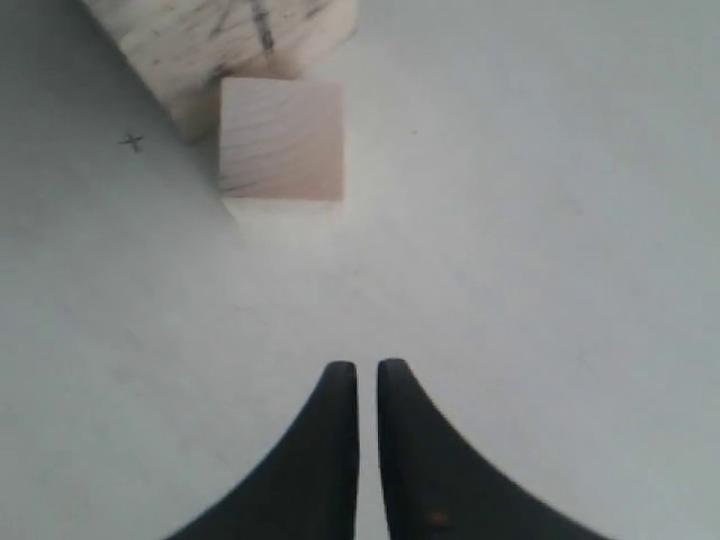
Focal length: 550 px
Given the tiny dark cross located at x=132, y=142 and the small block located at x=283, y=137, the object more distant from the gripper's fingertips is the tiny dark cross.
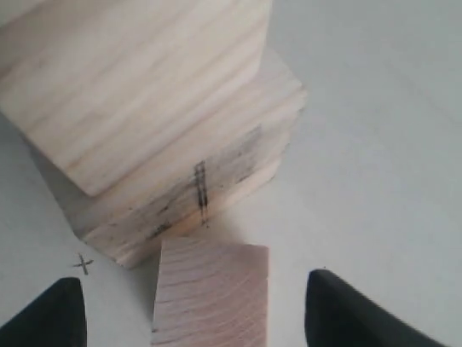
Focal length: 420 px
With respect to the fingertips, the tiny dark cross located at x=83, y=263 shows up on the left side of the frame.
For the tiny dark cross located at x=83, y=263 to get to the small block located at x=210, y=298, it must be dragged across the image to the right.
